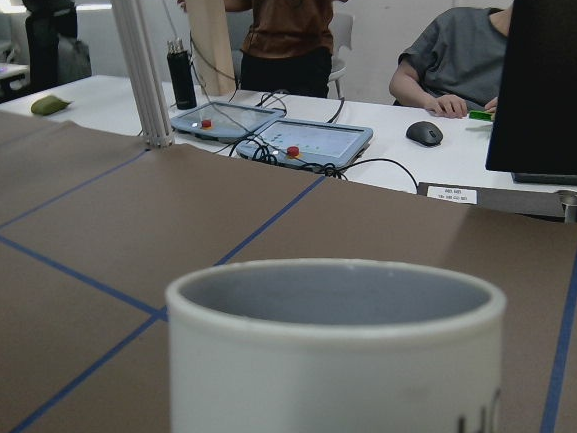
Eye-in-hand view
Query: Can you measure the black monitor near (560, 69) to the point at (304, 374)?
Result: The distance is about 68.1 cm.
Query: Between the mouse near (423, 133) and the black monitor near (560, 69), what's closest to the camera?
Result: It's the black monitor.
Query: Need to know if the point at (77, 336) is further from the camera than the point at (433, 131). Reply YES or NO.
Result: NO
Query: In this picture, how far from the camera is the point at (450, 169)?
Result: The camera is 103.4 cm from the point at (450, 169).
